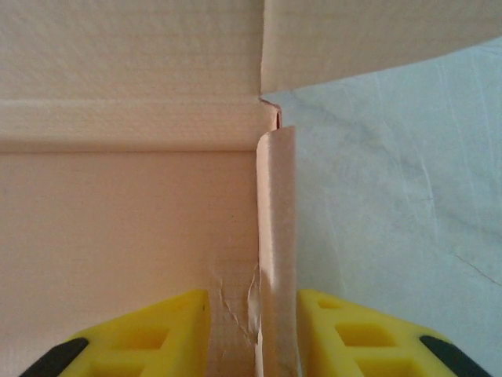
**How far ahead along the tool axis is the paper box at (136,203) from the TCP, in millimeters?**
23

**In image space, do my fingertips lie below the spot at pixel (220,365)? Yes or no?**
no

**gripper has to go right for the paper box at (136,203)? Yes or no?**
no

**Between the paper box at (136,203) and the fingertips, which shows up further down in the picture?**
the fingertips

